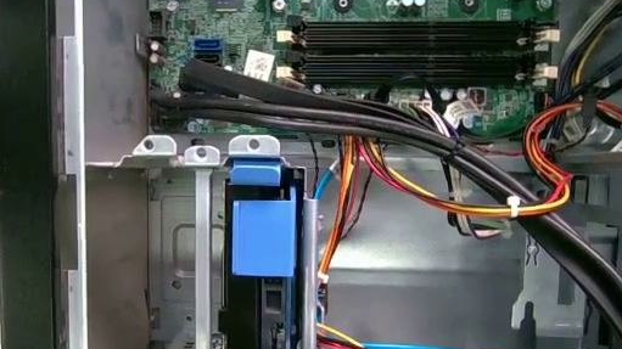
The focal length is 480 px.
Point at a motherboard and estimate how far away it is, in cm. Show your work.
Location: (346, 3)
Opposite edges: (151, 16), (546, 24)
Apparent size = √((546 − 151)² + (24 − 16)²) = 395 px
True size ≈ 23.2 cm
Distance from the camera = focal length × true size / apparent size = 480 × 23.2 / 395 = 28.2 cm
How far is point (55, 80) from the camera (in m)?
0.153
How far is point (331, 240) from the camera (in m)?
0.252
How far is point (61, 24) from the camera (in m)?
0.153
